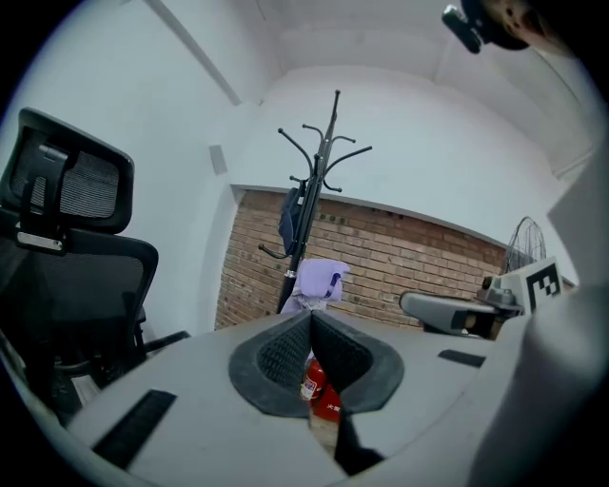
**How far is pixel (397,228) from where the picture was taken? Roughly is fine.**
821 millimetres

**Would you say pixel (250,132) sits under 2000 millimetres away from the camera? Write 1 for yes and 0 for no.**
1

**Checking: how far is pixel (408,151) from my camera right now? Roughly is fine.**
713 millimetres

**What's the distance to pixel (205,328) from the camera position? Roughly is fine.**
969 millimetres

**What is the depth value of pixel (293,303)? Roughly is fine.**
414 millimetres

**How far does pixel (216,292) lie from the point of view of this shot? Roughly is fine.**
1065 millimetres

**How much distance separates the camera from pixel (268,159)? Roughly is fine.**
939 millimetres

